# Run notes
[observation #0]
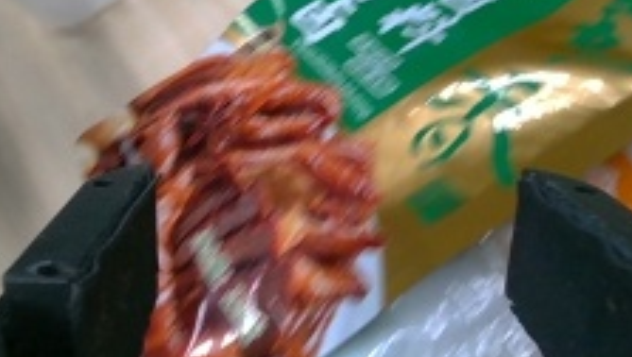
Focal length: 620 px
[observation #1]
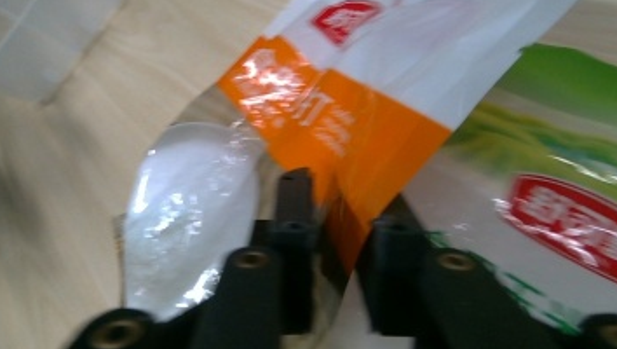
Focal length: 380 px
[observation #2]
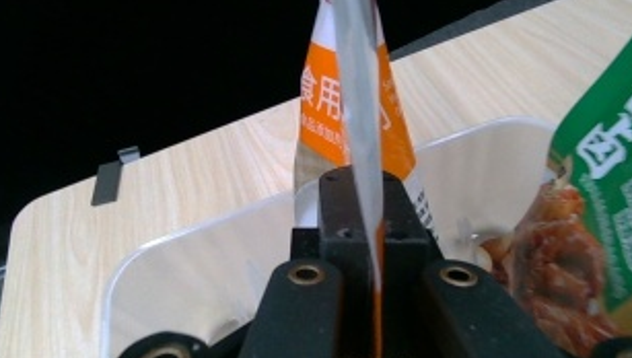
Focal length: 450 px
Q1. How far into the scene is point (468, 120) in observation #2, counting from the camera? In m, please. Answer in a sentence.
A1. The distance between the lens and point (468, 120) in observation #2 is 0.351 m.

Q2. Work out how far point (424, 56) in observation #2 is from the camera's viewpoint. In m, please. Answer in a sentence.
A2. Point (424, 56) in observation #2 sits 0.406 m from the camera.

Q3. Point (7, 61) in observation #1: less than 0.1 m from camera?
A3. no

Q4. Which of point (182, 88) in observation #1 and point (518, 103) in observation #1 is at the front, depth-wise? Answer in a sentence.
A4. Of point (182, 88) in observation #1 and point (518, 103) in observation #1, the camera is closer to point (518, 103) in observation #1.

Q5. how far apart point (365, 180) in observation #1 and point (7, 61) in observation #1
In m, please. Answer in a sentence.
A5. A string stretched from point (365, 180) in observation #1 to point (7, 61) in observation #1 would measure 0.299 m.

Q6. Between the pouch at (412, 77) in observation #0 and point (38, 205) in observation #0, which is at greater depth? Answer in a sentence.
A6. Of the pouch at (412, 77) in observation #0 and point (38, 205) in observation #0, the one with the larger depth is point (38, 205) in observation #0.

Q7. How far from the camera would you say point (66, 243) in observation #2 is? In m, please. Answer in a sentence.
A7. Seen from the camera, point (66, 243) in observation #2 lies at a depth of 0.354 m.

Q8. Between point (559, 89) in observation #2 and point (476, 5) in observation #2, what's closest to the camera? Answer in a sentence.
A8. Measured from the camera, the closer of point (559, 89) in observation #2 and point (476, 5) in observation #2 is point (559, 89) in observation #2.

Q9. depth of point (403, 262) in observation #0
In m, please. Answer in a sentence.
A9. Measured from the camera, point (403, 262) in observation #0 is 0.174 m away.

